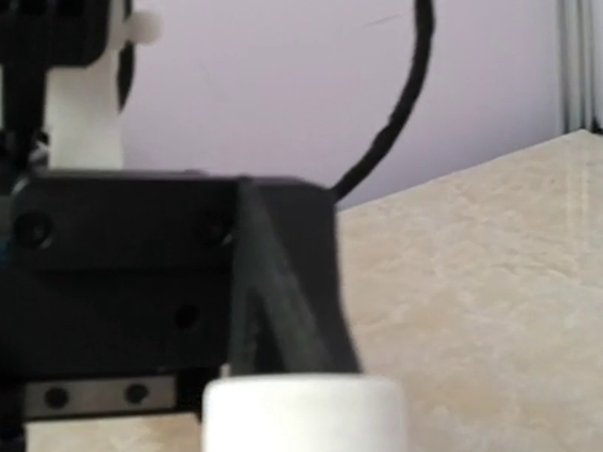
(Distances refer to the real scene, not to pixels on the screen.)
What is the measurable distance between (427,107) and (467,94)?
56 millimetres

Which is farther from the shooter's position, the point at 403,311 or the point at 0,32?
the point at 403,311

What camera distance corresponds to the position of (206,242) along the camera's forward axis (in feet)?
0.54

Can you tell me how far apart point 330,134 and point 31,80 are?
64.9cm

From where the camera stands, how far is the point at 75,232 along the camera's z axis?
153 mm

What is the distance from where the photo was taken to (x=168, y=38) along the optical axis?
2.269ft

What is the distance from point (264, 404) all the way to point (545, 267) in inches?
22.89

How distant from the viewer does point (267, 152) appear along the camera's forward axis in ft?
2.56

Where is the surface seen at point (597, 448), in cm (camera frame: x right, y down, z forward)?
(18.3, 13.9, 43.7)

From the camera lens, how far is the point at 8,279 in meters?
0.15

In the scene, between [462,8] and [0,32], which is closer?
[0,32]

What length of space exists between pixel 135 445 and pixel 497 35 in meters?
0.60

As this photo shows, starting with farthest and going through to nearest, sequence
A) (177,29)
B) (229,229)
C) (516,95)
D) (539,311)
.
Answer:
(516,95) > (177,29) > (539,311) > (229,229)

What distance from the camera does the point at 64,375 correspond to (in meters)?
0.17

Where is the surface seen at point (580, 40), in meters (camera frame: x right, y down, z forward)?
(0.340, -0.224, 0.855)

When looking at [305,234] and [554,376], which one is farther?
[554,376]

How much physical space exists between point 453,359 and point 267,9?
0.39 m

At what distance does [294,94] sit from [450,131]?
0.21 metres

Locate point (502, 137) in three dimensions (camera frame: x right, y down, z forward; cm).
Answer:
(24.9, -10.8, 89.7)

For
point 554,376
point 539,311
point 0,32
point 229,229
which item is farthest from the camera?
point 539,311

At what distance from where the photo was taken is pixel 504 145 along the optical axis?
902mm

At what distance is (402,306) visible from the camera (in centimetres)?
61.1

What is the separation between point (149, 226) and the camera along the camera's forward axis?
0.16 m
